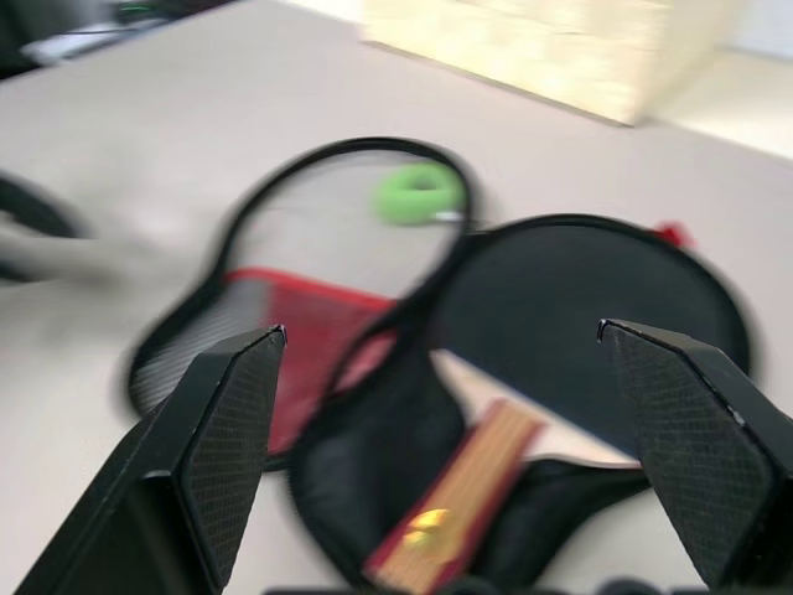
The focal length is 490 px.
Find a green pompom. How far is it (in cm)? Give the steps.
Pixel: (419, 191)
Edges: (377, 193), (461, 193)
Size in pixels = 461 - 377 = 84 px
True size ≈ 5.9 cm
Depth = focal length × true size / size in pixels = 490 × 5.9 / 84 = 34.4 cm
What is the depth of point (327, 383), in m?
0.250
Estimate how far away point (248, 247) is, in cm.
32.8
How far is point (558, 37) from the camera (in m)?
0.388
